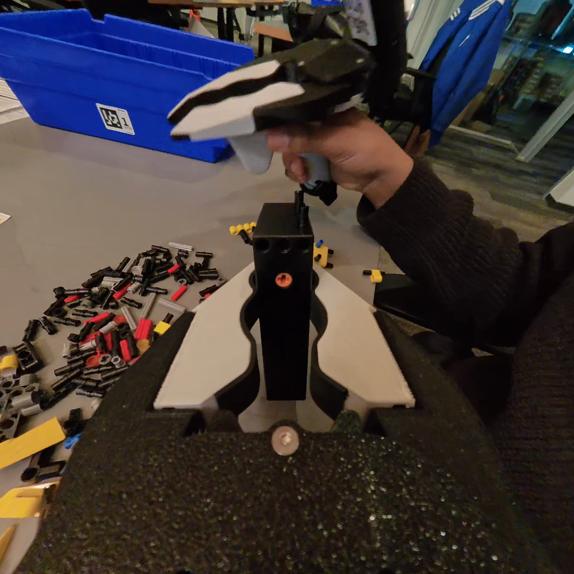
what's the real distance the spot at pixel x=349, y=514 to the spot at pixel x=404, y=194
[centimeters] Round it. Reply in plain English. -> Straight-line distance, the spot at pixel x=349, y=514 to the spot at pixel x=404, y=194: 26 cm.
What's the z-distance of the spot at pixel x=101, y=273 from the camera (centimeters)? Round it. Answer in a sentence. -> The spot at pixel x=101, y=273 is at a depth of 20 cm.
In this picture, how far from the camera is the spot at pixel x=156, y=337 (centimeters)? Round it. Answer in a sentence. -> The spot at pixel x=156, y=337 appears at a camera distance of 18 cm.
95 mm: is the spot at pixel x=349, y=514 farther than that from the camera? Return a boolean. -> False
